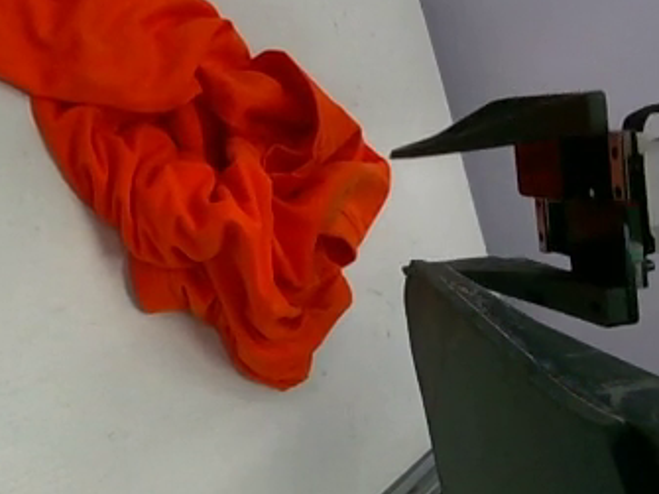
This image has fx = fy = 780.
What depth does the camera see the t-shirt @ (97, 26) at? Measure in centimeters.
40.1
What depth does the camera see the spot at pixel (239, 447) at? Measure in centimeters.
48.9
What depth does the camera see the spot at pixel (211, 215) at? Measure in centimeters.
39.8
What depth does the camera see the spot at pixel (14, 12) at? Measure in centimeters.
38.1
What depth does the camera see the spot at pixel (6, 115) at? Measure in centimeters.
37.8
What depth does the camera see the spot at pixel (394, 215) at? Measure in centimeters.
69.9
